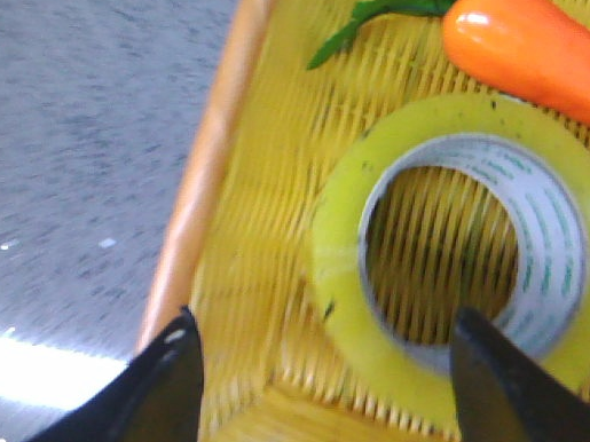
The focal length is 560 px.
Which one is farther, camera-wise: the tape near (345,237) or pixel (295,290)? pixel (295,290)
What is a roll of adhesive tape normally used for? It is used for sticking things together or sealing packages.
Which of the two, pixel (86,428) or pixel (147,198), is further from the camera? pixel (147,198)
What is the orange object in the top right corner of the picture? It looks like a toy carrot with a green top.
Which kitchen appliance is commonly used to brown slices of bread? A toaster
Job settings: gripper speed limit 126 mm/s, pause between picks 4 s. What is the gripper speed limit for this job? 126 mm/s
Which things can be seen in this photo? Roll of tape, toy carrot, woven basket, speckled surface, gripper fingers
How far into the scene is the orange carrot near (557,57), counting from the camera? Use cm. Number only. 22.4
